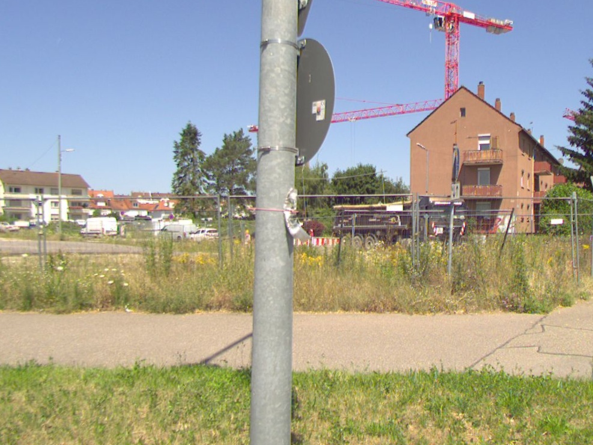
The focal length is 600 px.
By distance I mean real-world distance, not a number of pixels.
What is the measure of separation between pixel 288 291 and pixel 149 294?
2.32m

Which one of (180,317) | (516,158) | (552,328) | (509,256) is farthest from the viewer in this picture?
(516,158)

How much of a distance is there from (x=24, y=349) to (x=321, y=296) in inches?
177

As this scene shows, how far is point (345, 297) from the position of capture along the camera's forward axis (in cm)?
996

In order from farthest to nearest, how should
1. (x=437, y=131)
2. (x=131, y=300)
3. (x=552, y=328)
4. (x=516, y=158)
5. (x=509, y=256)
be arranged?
1. (x=437, y=131)
2. (x=516, y=158)
3. (x=509, y=256)
4. (x=131, y=300)
5. (x=552, y=328)

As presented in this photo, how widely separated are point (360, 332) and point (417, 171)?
149ft

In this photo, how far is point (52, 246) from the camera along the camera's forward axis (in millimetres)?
12272

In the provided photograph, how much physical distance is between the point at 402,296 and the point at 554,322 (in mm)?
2442

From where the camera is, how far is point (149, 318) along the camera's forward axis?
9318 mm

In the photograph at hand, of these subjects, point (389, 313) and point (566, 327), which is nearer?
point (566, 327)

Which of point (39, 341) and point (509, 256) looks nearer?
point (39, 341)

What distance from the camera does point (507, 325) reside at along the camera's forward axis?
8.57m

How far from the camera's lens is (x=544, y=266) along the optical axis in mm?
11601

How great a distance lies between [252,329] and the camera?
8446 mm

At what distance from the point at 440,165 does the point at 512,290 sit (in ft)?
139

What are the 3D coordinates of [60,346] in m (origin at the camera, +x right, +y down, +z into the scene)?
(-2.88, 1.46, 7.53)

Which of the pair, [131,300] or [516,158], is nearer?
[131,300]

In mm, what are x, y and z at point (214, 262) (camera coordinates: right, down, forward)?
(-1507, 716, 11210)

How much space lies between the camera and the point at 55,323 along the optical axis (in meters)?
9.10

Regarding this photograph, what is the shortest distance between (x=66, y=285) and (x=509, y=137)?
144 feet

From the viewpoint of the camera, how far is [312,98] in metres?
2.63

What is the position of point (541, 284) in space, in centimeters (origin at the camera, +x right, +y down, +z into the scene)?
(436, 106, 1032)

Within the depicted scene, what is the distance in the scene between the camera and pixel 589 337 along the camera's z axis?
25.6ft
